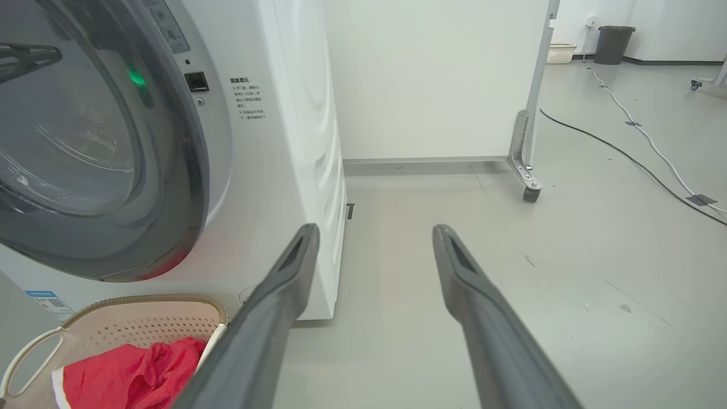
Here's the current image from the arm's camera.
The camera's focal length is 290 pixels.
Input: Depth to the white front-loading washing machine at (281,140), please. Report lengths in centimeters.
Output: 35.0 centimeters.
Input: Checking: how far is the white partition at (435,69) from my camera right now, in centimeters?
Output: 83.8 centimeters.
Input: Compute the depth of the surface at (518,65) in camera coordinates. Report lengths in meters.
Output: 0.826 meters.
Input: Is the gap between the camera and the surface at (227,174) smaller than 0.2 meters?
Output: No.
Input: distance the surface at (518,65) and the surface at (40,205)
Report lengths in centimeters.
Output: 105.9 centimeters.
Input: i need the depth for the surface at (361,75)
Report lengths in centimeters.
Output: 85.0 centimeters.
